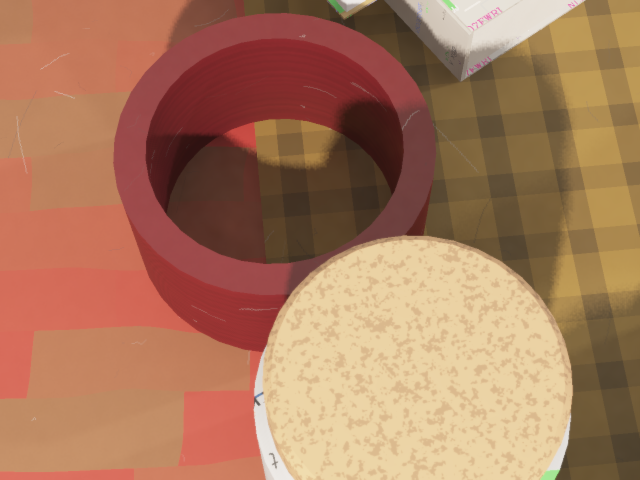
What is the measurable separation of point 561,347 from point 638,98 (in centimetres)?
17.4

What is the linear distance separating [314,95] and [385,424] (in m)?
0.16

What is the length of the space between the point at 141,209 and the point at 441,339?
4.48 inches

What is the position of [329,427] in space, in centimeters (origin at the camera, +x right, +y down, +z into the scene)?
(0.2, 4.0, 24.9)

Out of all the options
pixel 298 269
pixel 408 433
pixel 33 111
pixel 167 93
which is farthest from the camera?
pixel 33 111

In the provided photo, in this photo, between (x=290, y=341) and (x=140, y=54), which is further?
(x=140, y=54)

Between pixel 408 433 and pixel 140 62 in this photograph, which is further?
pixel 140 62

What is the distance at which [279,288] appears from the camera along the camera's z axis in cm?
32.4

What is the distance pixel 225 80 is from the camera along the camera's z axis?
37.3 centimetres

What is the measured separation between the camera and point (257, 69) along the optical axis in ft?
1.23

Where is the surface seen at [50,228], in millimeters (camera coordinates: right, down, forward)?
(-90, -4, 388)

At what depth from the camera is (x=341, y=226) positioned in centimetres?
38.5

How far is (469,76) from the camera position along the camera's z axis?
16.12 inches

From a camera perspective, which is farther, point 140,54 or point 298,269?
point 140,54

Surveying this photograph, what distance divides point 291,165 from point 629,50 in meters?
0.13

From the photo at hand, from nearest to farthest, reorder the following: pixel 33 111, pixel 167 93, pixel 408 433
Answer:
1. pixel 408 433
2. pixel 167 93
3. pixel 33 111

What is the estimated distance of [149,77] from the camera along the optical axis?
13.91 inches

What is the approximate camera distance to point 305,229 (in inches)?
15.14

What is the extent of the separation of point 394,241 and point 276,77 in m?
0.13

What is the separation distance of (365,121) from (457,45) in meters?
0.04

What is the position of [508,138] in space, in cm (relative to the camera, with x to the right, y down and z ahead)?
(6.4, -3.5, 39.9)

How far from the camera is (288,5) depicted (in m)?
0.42

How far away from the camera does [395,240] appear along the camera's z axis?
0.880 feet
